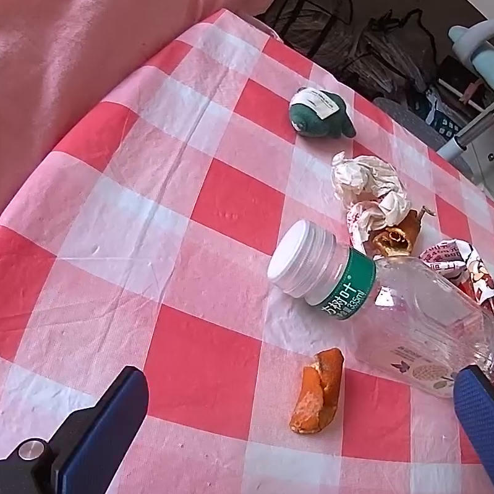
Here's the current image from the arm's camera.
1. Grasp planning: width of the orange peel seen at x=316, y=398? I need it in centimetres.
2.1 cm
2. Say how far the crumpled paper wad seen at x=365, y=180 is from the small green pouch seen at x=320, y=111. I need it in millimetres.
77 mm
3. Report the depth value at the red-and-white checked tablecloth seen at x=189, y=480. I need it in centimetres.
14.0 cm
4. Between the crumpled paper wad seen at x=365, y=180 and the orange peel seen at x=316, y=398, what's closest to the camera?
the orange peel
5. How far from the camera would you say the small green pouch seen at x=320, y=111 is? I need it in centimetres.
28.8 cm
